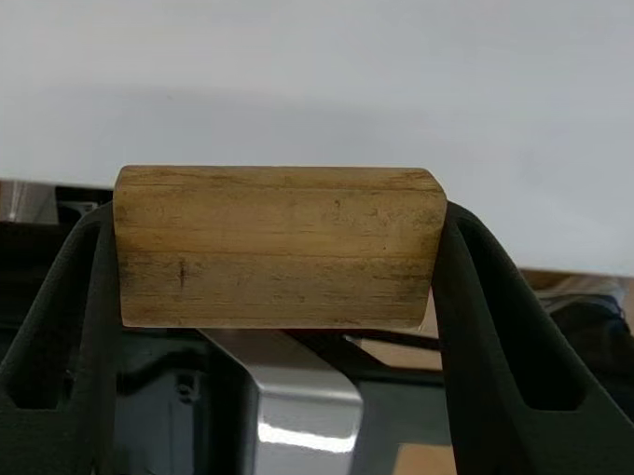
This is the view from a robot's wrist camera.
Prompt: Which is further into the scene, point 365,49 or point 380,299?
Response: Point 365,49 is deeper.

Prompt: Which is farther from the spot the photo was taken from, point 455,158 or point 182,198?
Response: Point 455,158 sits farther back.

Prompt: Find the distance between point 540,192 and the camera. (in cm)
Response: Around 30.4 cm.

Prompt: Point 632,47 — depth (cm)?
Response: Depth: 28.4 cm.

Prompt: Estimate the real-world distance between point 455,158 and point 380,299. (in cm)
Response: Straight line: 16.7 cm.

